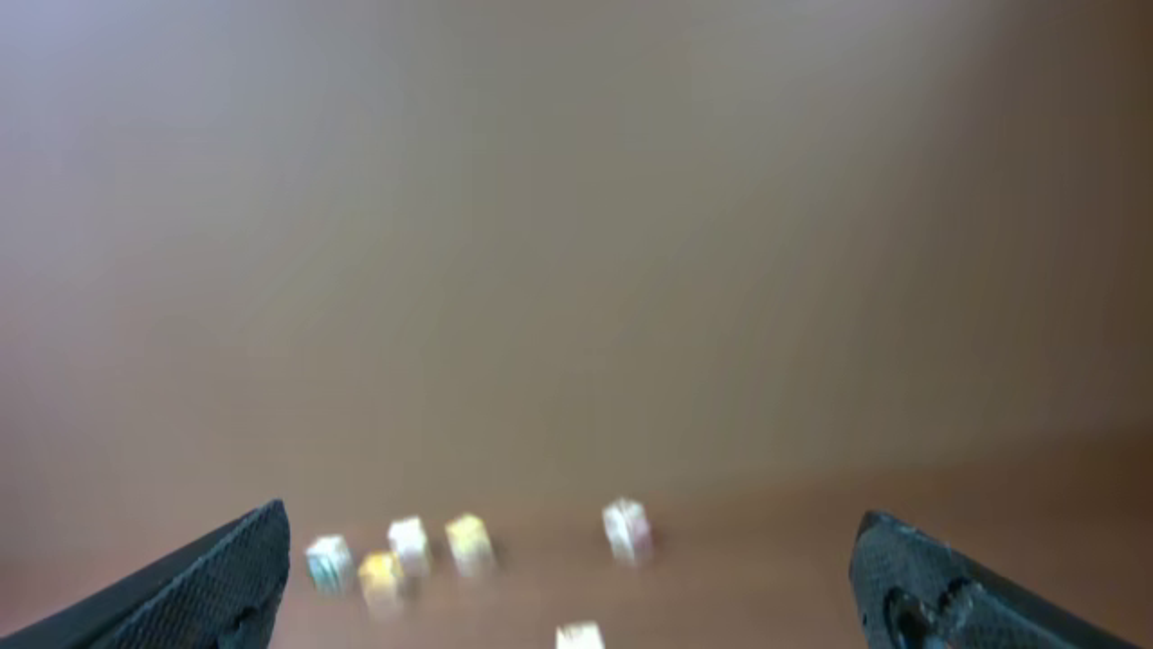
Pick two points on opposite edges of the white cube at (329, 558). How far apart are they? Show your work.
Real size ≈ 5.4 cm
Opposite edges: (329, 536), (329, 594)
Apparent size = 594 − 536 = 58 px
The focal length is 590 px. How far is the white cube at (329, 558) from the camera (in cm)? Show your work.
Distance from the camera = focal length × real size / apparent size = 590 × 5.4 / 58 = 54.9 cm
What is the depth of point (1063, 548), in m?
0.434
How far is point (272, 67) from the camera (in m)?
0.604
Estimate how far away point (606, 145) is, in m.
0.585
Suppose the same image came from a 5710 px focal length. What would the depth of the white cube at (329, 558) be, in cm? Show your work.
Distance from the camera = focal length × real size / apparent size = 5710 × 5.4 / 58 = 531.6 cm
